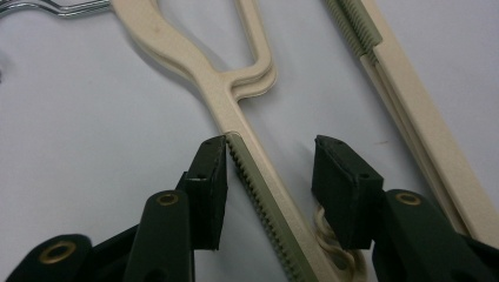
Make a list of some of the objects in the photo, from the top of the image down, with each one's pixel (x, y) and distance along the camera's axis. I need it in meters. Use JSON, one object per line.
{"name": "beige plastic hanger", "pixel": [424, 129], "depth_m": 0.102}
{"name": "beige plastic hanger", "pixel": [301, 256], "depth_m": 0.089}

